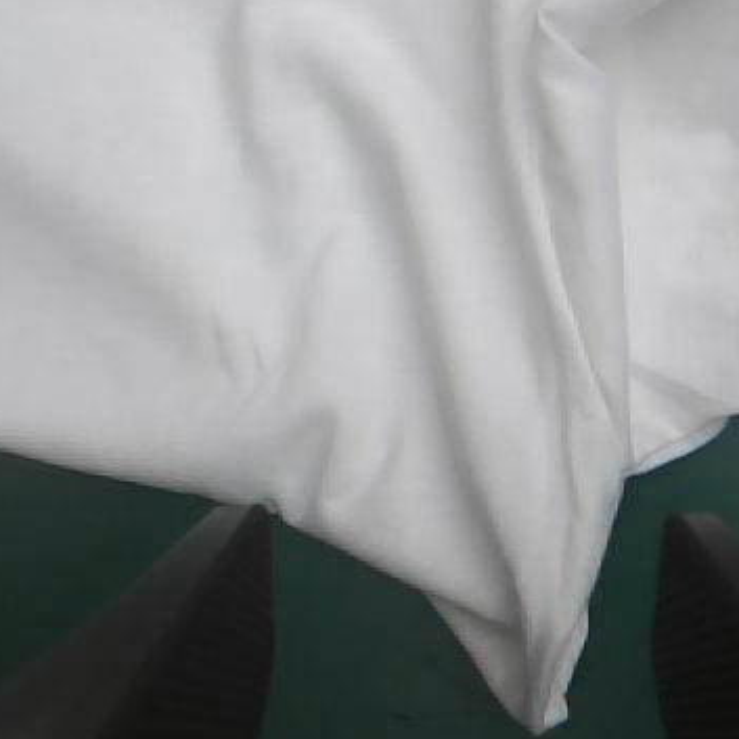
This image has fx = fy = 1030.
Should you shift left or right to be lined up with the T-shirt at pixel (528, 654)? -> For the T-shirt at pixel (528, 654), it's right.
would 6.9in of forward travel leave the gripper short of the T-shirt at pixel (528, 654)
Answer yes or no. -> No
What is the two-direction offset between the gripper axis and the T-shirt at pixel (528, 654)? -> It's 0.6in right and 3.3in down.
